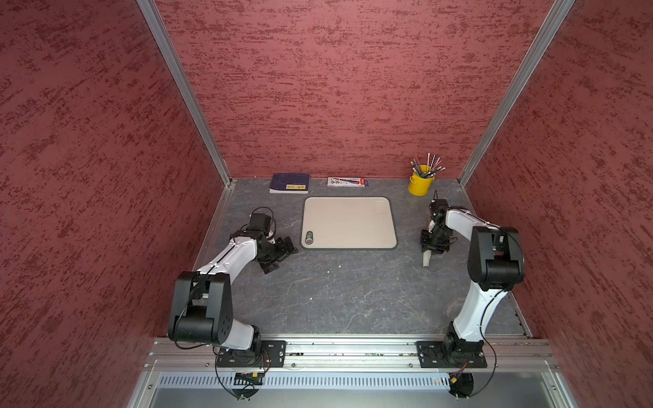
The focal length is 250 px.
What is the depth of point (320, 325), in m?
0.812
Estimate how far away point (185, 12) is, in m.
0.736
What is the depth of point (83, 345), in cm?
55.6
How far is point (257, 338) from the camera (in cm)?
67.1
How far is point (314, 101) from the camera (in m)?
0.947
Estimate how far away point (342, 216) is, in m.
1.083
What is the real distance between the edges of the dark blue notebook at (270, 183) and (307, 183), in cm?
18.4
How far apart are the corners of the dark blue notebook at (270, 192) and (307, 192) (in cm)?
17.9
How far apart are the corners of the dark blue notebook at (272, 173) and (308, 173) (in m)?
0.179
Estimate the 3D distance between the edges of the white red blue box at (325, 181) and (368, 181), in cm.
21.1
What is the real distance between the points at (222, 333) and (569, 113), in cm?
104.6
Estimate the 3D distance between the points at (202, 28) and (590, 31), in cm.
109.8
